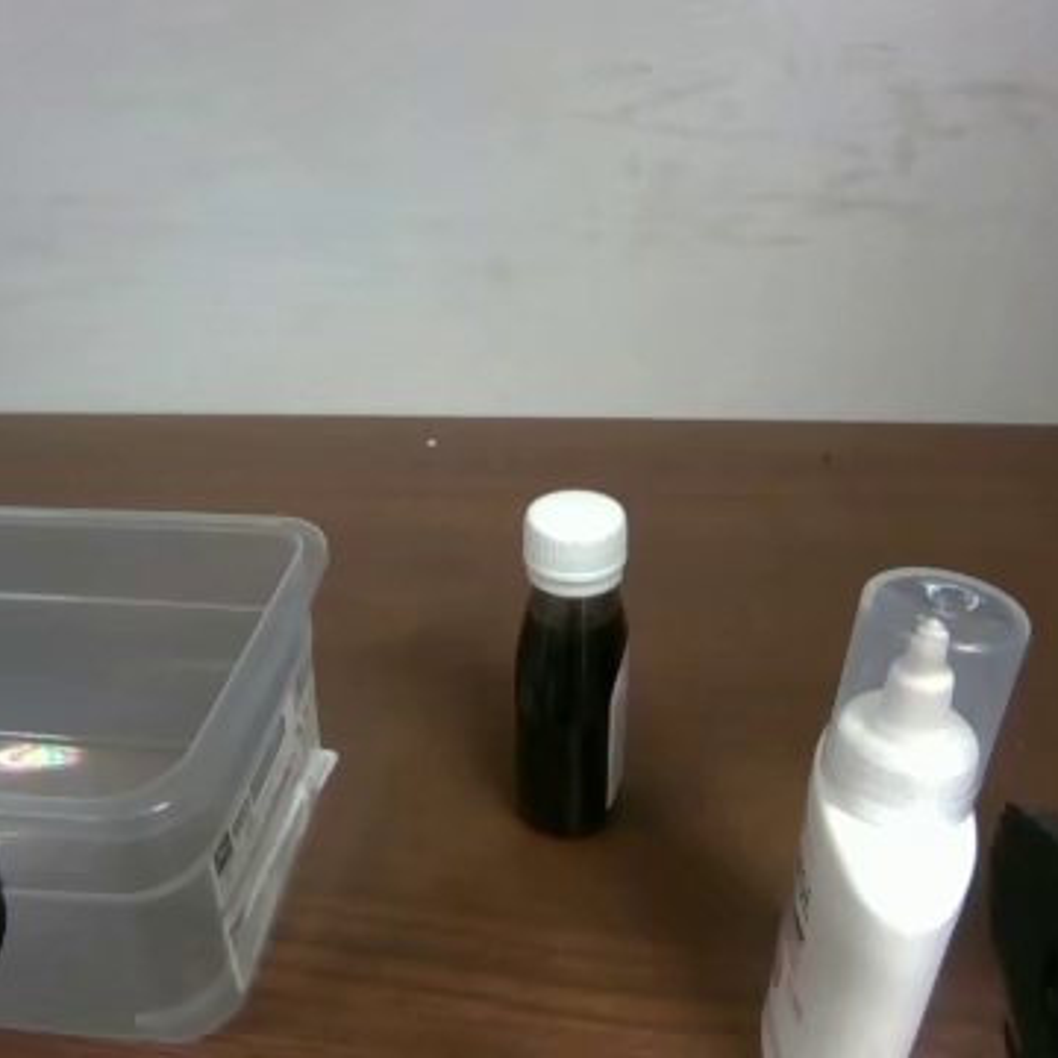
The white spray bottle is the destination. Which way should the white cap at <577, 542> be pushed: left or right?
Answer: right
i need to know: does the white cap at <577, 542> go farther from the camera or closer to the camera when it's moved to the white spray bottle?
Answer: closer
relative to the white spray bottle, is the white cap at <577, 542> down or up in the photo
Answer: up
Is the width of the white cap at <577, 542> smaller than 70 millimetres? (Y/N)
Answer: Y
